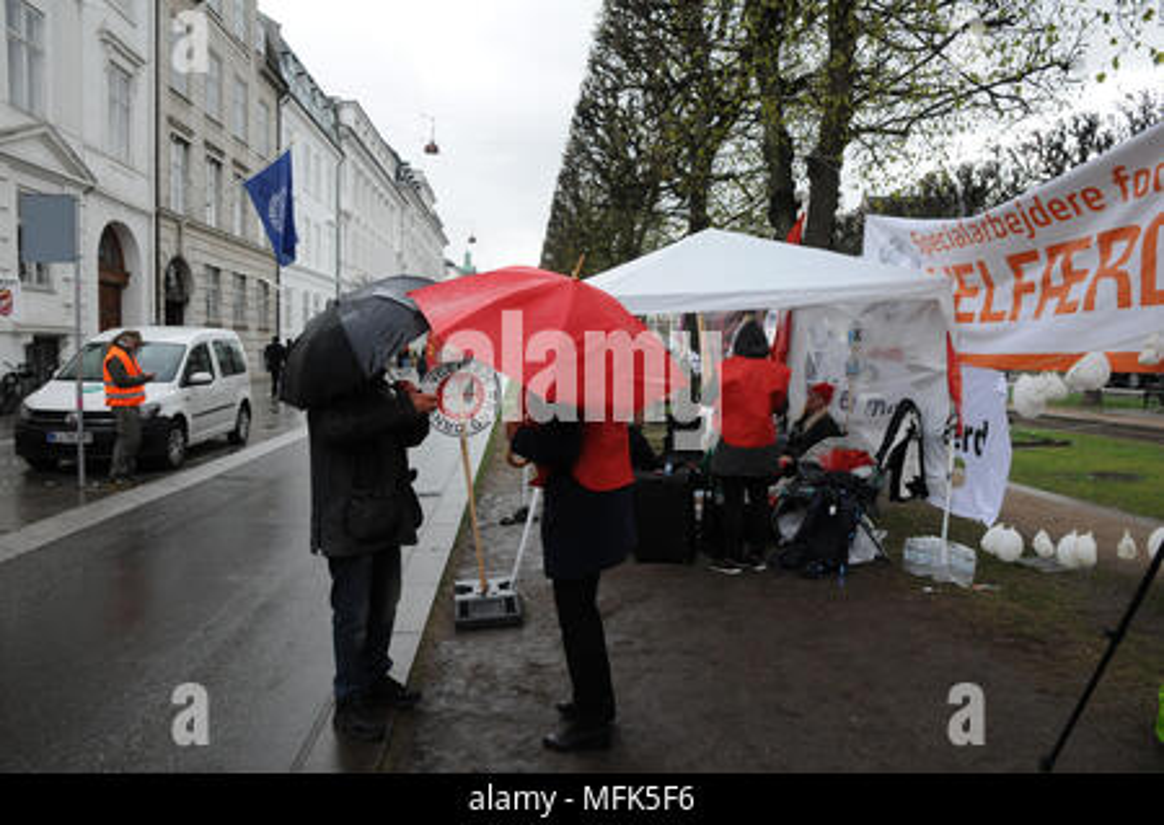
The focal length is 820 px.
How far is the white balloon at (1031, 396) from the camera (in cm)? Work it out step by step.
Edge pixels: (1029, 374), (1029, 418)
Actual size ~ 24.1 cm
Size in the image = 418 - 374 = 44 px
Distance = focal length * actual size / size in the image = 820 * 24.1 / 44 = 449.1 cm
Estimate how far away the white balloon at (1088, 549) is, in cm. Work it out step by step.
Edge pixels: (1086, 532), (1088, 568)
Actual size ~ 19.9 cm
Size in the image = sqrt((1088 - 1086)**2 + (568 - 532)**2) = 36 px
Distance = focal length * actual size / size in the image = 820 * 19.9 / 36 = 453.3 cm
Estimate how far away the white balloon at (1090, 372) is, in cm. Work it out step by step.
Edge pixels: (1065, 373), (1111, 373)
Actual size ~ 23.1 cm
Size in the image = 1111 - 1065 = 46 px
Distance = focal length * actual size / size in the image = 820 * 23.1 / 46 = 411.8 cm
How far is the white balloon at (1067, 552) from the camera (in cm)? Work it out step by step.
Edge pixels: (1071, 531), (1072, 569)
Actual size ~ 21.2 cm
Size in the image = sqrt((1072 - 1071)**2 + (569 - 531)**2) = 38 px
Distance = focal length * actual size / size in the image = 820 * 21.2 / 38 = 457.5 cm
